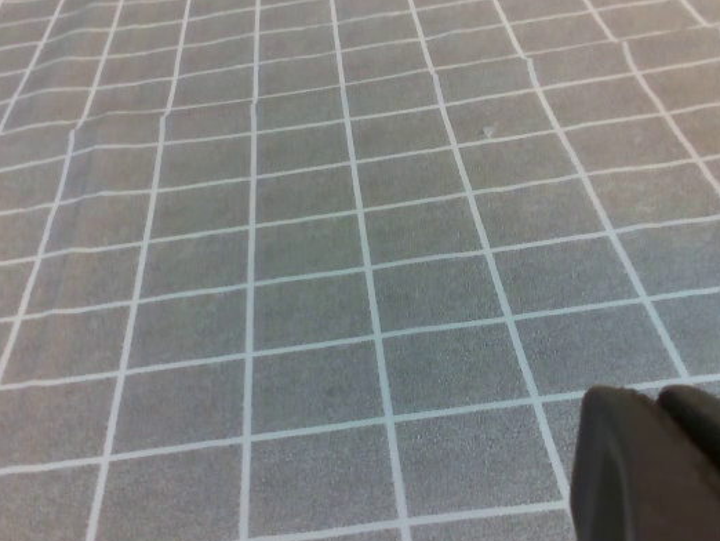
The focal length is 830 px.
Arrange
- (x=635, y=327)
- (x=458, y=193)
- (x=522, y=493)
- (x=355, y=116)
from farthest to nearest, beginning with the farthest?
1. (x=355, y=116)
2. (x=458, y=193)
3. (x=635, y=327)
4. (x=522, y=493)

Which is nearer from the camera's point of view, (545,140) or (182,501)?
(182,501)

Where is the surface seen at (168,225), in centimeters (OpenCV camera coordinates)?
(-8.4, -2.0, 36.6)

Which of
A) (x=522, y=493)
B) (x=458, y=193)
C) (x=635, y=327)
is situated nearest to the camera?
(x=522, y=493)

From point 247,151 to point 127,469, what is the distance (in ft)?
0.608

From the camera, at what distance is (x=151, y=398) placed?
291 millimetres

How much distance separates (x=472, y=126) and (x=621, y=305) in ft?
0.440

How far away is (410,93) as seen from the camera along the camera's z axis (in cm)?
43.4

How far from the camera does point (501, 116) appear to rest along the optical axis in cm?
40.9

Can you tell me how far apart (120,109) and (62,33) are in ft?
0.395

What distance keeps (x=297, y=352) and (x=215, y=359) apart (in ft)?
0.098

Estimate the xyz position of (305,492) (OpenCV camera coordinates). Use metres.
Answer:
(-0.017, 0.068, 0.257)

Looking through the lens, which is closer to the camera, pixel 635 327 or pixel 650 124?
pixel 635 327

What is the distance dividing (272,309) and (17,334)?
10.1cm

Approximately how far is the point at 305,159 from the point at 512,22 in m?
0.164

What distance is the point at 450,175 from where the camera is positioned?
1.231 feet

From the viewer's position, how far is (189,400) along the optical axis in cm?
28.8

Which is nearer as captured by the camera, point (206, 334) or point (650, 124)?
point (206, 334)

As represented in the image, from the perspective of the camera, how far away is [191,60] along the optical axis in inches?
19.10

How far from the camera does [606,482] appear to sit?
9.9 centimetres

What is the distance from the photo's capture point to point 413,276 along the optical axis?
1.072ft

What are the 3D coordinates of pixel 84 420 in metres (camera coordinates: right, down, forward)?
(-0.095, 0.052, 0.286)

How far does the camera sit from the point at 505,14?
19.31 inches
